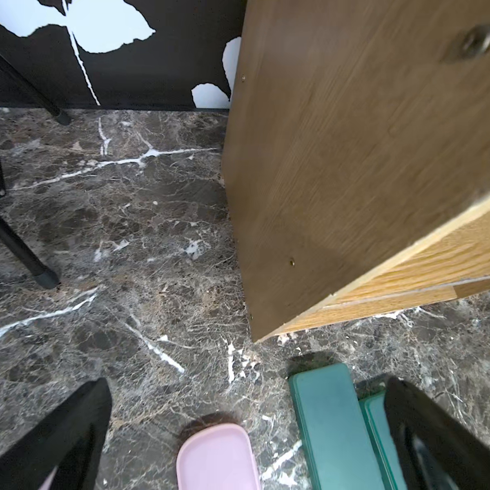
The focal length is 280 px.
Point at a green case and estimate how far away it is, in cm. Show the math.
Location: (334, 434)
Endpoints: (302, 441), (365, 425)
Span in pixels = √((365 - 302)² + (441 - 425)²) = 65 px
Actual span ≈ 7.1 cm
Distance = focal length · actual span / span in pixels = 280 · 7.1 / 65 = 30.6 cm
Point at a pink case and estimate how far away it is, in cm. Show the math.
Location: (217, 465)
Endpoints: (177, 456), (253, 456)
Span in pixels = 253 - 177 = 76 px
Actual span ≈ 7.4 cm
Distance = focal length · actual span / span in pixels = 280 · 7.4 / 76 = 27.3 cm
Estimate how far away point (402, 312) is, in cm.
39.6
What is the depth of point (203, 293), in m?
0.350
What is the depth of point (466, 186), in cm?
8.1
